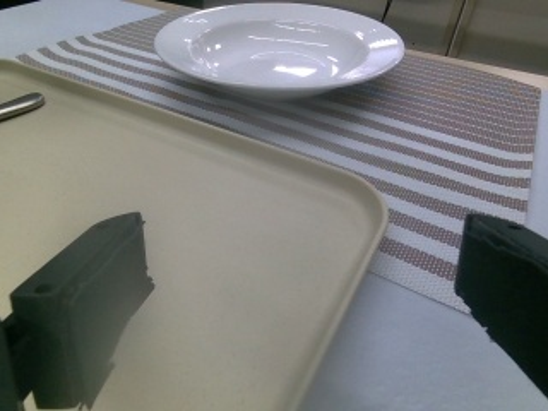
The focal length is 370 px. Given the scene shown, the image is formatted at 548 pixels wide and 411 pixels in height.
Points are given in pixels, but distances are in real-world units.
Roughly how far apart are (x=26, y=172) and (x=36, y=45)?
0.793 ft

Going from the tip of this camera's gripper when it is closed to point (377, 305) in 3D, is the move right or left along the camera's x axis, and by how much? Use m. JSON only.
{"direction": "right", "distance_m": 0.038}

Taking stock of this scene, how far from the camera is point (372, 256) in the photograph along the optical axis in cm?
16.7

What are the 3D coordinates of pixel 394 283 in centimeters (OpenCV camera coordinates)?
(5.5, 3.5, 16.9)

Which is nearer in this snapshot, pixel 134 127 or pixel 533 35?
pixel 134 127

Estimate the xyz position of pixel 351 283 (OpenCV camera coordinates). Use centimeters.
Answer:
(3.3, 3.3, 15.8)

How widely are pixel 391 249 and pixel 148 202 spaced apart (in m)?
0.130

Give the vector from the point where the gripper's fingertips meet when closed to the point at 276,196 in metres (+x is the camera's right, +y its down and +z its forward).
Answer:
(-0.005, -0.012, 0.096)

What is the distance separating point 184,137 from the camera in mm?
248

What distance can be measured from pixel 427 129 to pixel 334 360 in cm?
19.2

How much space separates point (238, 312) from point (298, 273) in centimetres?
3.3

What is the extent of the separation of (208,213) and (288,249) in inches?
1.90

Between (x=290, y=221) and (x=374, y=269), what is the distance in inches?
1.89

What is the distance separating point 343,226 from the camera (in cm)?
19.2

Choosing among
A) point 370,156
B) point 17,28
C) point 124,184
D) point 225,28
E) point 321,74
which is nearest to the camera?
point 124,184

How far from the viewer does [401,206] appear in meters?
0.208

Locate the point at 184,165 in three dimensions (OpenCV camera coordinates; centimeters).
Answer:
(-5.5, -2.5, 22.8)

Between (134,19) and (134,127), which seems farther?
(134,19)

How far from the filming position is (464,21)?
116.6 cm

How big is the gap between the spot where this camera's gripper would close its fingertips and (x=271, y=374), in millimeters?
61

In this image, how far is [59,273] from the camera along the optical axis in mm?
65

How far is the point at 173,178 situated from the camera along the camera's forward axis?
8.60 inches

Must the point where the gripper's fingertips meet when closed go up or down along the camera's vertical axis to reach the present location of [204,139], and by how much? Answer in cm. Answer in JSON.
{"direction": "up", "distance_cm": 5.0}

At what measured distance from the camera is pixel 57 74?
301 millimetres

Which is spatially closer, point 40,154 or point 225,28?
point 40,154

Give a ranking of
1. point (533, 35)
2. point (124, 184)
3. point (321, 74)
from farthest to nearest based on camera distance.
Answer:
point (533, 35), point (321, 74), point (124, 184)

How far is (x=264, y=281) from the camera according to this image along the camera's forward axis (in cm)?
16.7
